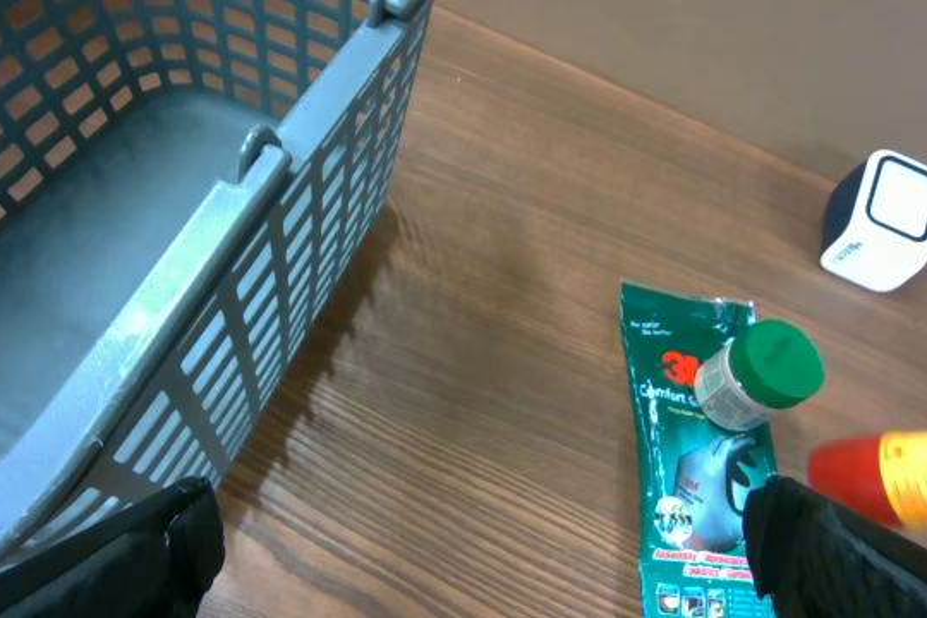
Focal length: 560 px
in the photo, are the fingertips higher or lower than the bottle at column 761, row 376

Lower

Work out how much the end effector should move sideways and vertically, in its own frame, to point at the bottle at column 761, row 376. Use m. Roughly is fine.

0.20 meters to the right, 0.15 meters down

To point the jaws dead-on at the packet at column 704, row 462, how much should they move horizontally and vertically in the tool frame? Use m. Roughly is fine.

0.17 meters to the right, 0.24 meters down

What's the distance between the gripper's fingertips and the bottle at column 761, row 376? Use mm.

Around 372 millimeters

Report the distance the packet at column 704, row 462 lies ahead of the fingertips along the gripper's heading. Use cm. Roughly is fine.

Around 28 centimeters

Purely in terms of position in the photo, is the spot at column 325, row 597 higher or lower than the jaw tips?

Lower

